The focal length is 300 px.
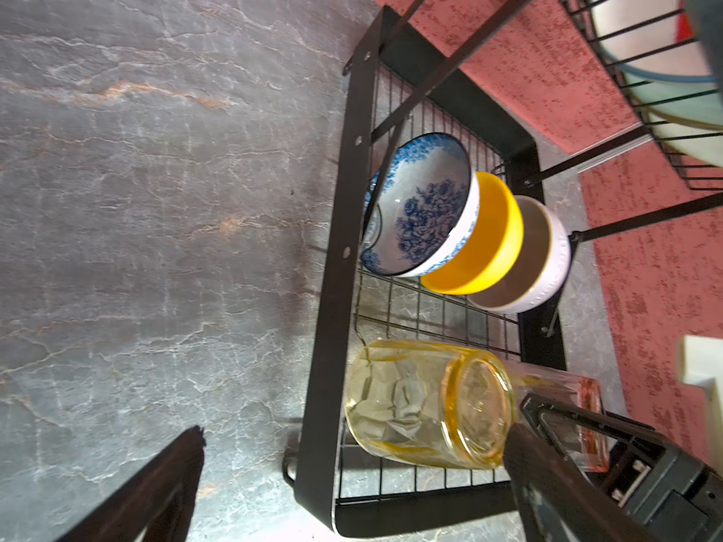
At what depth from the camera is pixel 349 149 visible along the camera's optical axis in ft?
0.863

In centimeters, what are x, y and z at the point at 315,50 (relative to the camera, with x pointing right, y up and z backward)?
(-5.0, 22.2, -32.7)

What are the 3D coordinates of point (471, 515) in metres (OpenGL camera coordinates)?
(0.079, -0.164, -0.222)

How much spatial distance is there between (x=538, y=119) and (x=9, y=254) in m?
0.794

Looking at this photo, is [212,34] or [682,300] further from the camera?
[682,300]

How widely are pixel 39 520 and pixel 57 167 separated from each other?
18.1 cm

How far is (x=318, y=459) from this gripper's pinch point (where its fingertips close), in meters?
0.099

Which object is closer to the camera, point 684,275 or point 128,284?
point 128,284

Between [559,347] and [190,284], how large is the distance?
1.219ft

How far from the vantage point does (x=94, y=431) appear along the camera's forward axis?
0.167m

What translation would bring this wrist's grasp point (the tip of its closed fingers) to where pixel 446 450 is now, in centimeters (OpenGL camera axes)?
(4.9, -4.0, -7.3)

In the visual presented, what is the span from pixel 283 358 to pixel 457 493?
19.2 centimetres

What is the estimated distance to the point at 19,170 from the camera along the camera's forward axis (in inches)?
6.77

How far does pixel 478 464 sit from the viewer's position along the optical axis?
0.166 metres

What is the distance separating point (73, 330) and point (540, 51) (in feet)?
2.234

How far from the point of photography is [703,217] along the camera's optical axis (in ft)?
1.909

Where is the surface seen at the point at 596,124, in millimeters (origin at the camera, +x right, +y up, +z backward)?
(499, 291, -660)

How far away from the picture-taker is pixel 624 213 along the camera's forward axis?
0.683 metres

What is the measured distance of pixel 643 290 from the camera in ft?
2.083

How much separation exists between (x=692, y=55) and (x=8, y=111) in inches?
14.73

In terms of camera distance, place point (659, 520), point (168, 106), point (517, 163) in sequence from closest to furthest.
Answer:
1. point (659, 520)
2. point (168, 106)
3. point (517, 163)

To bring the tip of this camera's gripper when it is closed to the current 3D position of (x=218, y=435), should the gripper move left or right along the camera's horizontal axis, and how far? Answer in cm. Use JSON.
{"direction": "left", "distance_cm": 9.1}

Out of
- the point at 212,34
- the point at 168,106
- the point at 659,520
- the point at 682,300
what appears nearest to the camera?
the point at 659,520

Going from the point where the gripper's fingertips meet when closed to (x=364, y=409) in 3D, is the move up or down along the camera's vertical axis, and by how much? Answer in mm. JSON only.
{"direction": "down", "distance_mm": 41}

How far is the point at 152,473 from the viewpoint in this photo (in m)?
0.073

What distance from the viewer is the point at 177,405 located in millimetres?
191

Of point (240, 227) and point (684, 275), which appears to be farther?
point (684, 275)
